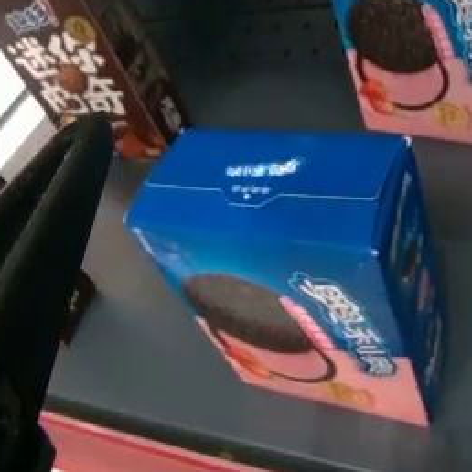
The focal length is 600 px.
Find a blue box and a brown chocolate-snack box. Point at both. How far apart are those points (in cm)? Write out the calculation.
Blue box: at (275, 220), depth ~ 19.6 cm
Brown chocolate-snack box: at (55, 13), depth ~ 37.6 cm
Gap in the image plane ~ 18.6 cm
Depth gap = 37.6 - 19.6 = 18.0 cm
Total distance = sqrt(gap in the image plane**2 + depth gap**2) = sqrt(18.6**2 + 18.0**2) = 25.9 cm
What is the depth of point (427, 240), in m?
0.24
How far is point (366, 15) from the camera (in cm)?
33.7
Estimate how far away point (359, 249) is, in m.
0.18
